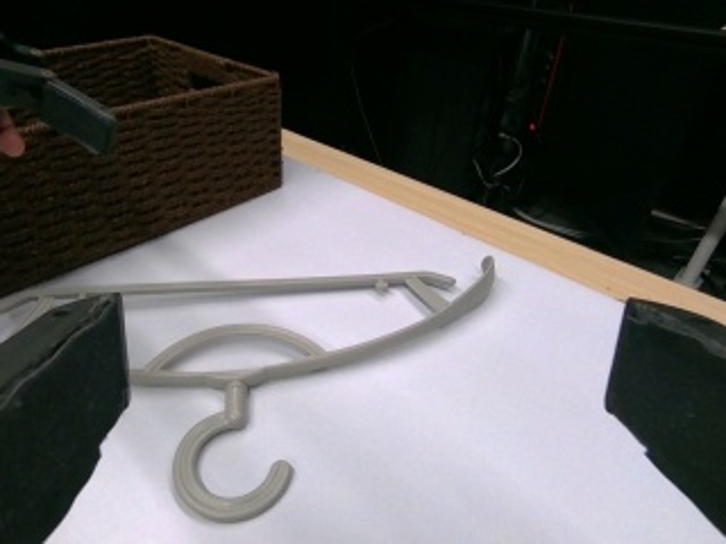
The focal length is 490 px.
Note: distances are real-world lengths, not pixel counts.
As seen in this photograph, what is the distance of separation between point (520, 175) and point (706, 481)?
6.136ft

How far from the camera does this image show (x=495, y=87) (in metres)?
1.655

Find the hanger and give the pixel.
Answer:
(291,341)

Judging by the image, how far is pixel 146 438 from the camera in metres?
0.277

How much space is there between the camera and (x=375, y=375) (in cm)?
33.1

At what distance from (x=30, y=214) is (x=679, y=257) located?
2042 millimetres

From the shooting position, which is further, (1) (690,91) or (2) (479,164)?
(2) (479,164)

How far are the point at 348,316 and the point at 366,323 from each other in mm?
15

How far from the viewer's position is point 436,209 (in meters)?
0.563

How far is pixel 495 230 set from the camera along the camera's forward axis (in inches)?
21.02

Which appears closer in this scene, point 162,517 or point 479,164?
point 162,517

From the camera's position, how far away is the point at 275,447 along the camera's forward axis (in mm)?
281

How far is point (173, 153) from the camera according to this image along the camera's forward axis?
0.420m

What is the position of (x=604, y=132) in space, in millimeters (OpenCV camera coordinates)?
(735, -428, 1580)

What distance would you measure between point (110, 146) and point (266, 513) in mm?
209

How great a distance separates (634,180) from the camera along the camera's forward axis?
1.547 meters

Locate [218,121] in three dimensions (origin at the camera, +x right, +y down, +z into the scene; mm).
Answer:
(-134, -140, 446)

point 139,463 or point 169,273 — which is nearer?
point 139,463
